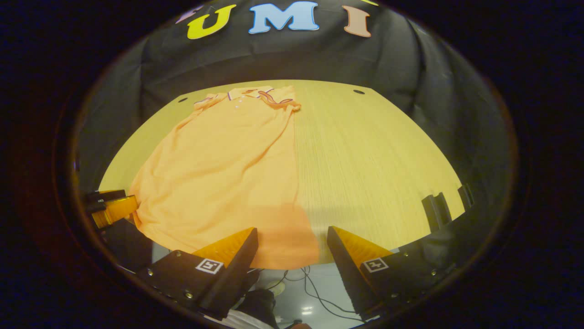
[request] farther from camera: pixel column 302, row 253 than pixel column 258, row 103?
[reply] No.
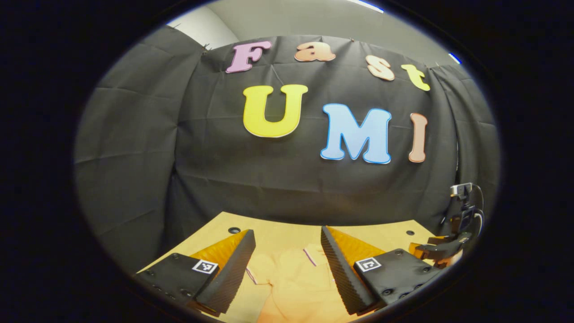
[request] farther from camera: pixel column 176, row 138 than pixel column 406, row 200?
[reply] Yes.
